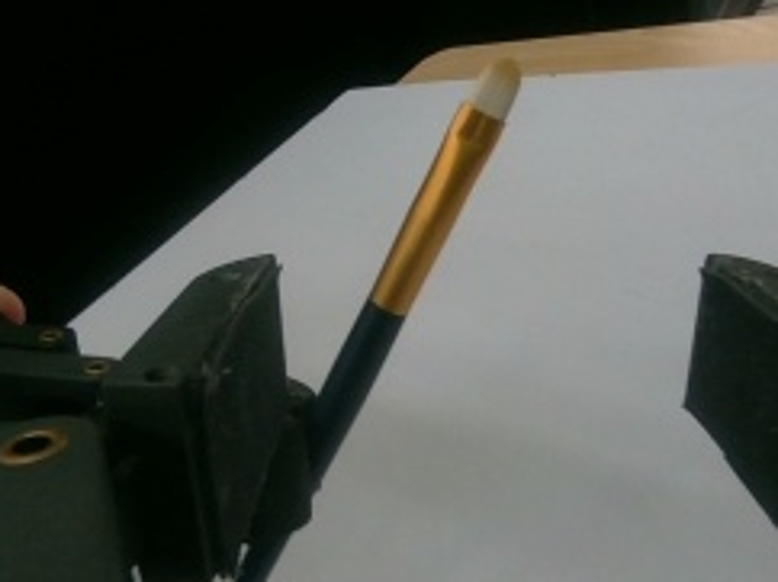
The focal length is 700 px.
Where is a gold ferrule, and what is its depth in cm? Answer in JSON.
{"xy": [477, 130], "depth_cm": 10.5}
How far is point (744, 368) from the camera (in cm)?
9.5
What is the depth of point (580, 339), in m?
0.27
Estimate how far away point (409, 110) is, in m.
0.49
